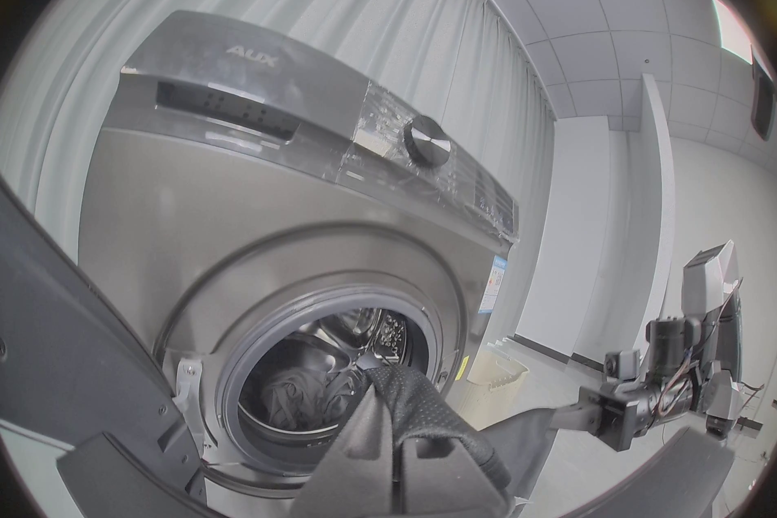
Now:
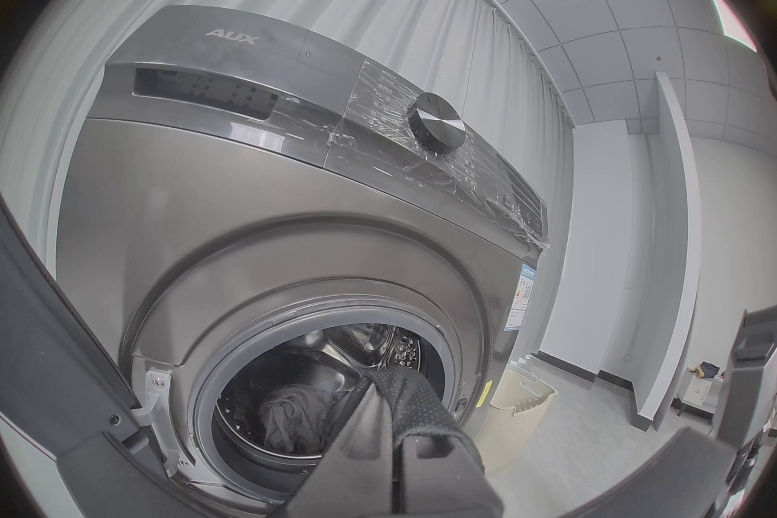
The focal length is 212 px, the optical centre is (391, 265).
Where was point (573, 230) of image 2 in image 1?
[549, 219]
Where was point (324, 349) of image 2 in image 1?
[317, 333]
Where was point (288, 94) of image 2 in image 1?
[308, 119]
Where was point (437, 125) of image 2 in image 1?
[427, 145]
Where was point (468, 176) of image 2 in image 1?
[450, 186]
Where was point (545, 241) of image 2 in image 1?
[516, 236]
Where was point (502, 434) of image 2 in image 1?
[480, 408]
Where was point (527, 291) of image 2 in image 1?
[499, 279]
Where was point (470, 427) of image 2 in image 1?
[451, 400]
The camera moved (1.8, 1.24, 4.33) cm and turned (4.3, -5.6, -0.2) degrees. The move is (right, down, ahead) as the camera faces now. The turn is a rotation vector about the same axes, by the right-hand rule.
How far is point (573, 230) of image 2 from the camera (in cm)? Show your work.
In image 1: (549, 219)
Lens distortion: too large to triangulate
Depth ~ 190.1 cm
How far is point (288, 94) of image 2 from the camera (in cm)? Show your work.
In image 1: (308, 119)
Lens distortion: too large to triangulate
Depth ~ 11.1 cm
